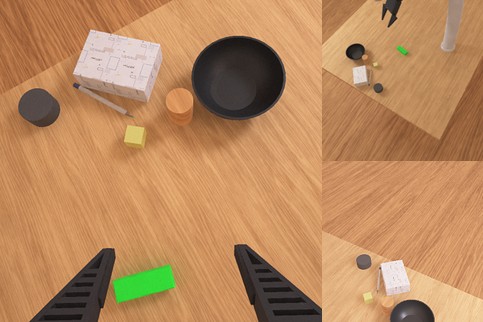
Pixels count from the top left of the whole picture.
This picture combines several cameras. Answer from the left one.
which one closer to gripper, the block at pixel (144, 283) or the bowl? -> Of the bowl and the block at pixel (144, 283), the fingertips are closer to the block.
Looking down the gripper's axis, how far ahead of the tips is the cube at pixel (135, 137)? -> The cube at pixel (135, 137) lies ahead of the gripper tips, along the gripper axis, by 9.9 inches.
How far does the hand need to go straight ahead to be even with the pen? -> The pen lies ahead of the gripper tips, along the gripper axis, by 12.1 inches.
How big is the sideways gap from the hand to the cylinder at pixel (180, 106), and which way? -> The side offset from the fingertips to the cylinder at pixel (180, 106) works out to 0.5 inches to the right.
